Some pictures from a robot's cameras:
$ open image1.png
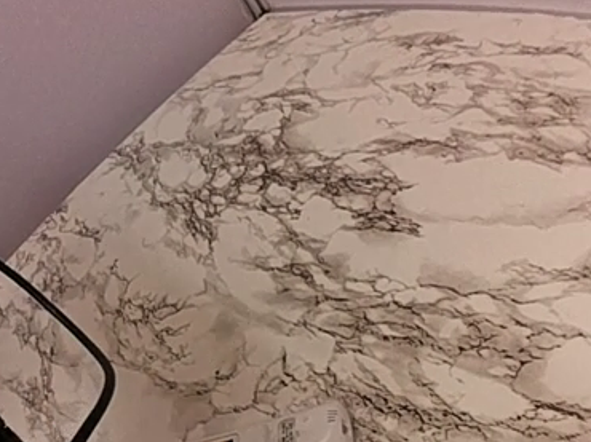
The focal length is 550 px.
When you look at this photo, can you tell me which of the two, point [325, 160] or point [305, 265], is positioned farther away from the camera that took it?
It would be point [325, 160].
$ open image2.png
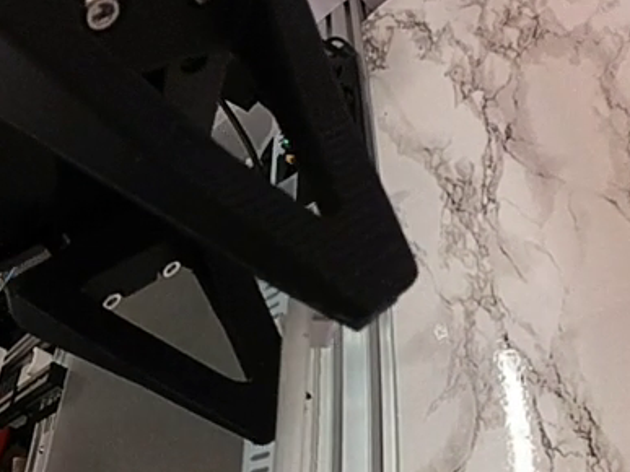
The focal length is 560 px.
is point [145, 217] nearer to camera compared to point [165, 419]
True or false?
True
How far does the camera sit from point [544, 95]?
Point [544, 95] sits about 347 millimeters away.
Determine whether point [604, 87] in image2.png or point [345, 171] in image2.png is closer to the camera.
Looks like point [345, 171] in image2.png.
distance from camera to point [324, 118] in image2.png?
About 91 millimeters from the camera.
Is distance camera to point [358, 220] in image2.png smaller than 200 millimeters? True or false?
True
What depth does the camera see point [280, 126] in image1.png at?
Estimated at 613 millimeters.
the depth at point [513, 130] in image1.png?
Close to 441 millimeters.
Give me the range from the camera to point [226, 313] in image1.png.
447 millimeters or so.
